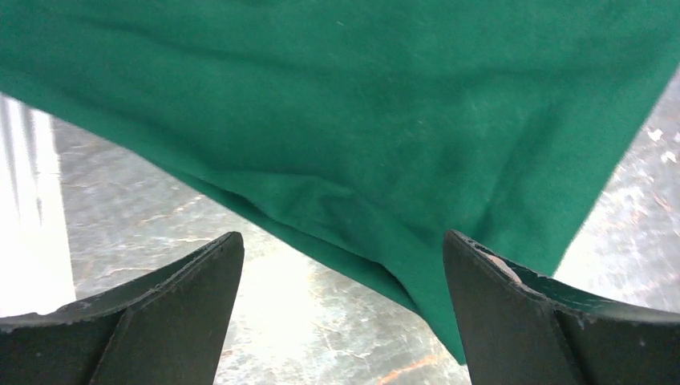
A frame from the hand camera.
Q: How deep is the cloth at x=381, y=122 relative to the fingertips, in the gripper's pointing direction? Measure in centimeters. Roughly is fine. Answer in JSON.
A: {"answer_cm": 11}
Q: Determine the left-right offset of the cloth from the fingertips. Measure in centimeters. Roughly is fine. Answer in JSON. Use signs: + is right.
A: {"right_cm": 3}
